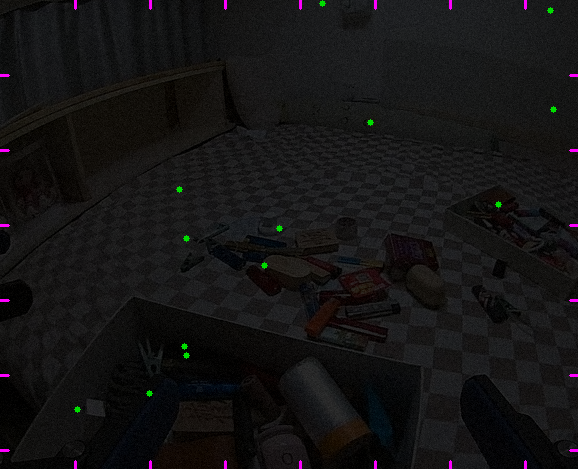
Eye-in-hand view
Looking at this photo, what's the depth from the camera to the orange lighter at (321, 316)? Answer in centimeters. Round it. 44
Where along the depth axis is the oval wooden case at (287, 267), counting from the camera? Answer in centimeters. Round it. 54
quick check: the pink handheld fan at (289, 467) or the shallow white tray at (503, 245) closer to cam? pink handheld fan
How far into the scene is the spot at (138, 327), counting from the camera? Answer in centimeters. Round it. 35
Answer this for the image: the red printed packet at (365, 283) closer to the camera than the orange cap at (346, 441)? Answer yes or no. No.
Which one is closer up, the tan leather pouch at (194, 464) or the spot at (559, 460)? spot at (559, 460)
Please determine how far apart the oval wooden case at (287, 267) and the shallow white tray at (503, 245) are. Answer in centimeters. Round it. 40
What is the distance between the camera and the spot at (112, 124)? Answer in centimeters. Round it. 107
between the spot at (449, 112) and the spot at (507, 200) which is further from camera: spot at (449, 112)
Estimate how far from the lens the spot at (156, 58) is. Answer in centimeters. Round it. 124
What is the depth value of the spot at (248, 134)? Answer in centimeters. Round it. 125
